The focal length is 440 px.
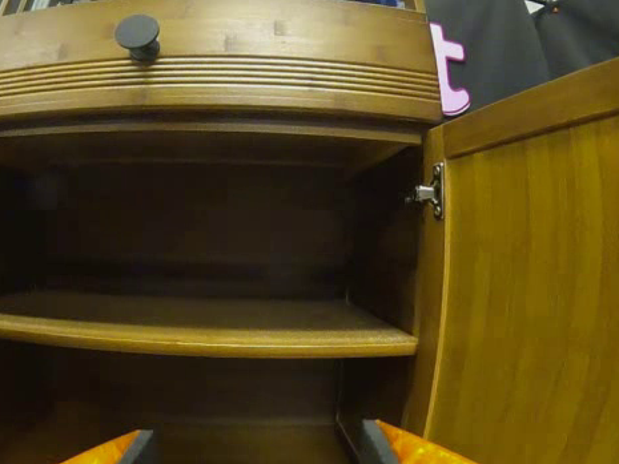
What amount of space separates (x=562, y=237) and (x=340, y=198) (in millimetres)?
506

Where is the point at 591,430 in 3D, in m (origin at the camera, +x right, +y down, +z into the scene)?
(0.171, 0.125, 0.182)

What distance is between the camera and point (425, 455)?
0.379 feet

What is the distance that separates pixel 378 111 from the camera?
36.6 cm

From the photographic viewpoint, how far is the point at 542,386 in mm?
236

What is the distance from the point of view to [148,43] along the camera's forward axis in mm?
287

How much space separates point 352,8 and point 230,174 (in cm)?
39.9

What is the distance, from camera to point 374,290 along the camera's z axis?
560 mm

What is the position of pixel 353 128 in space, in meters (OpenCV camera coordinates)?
(0.041, -0.106, 0.373)

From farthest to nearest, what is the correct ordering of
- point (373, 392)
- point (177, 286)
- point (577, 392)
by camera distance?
point (177, 286) → point (373, 392) → point (577, 392)

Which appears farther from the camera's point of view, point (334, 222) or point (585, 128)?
point (334, 222)

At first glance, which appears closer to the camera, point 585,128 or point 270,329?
point 585,128

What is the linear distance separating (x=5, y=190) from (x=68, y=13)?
32.7cm

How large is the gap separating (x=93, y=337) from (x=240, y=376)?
0.42 metres

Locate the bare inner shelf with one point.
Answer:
(164,327)

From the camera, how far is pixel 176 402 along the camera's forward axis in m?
0.70

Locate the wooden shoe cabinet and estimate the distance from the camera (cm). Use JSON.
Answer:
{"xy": [176, 63], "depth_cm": 33.0}

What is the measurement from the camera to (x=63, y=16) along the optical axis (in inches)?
12.21

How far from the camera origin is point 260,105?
1.125 feet
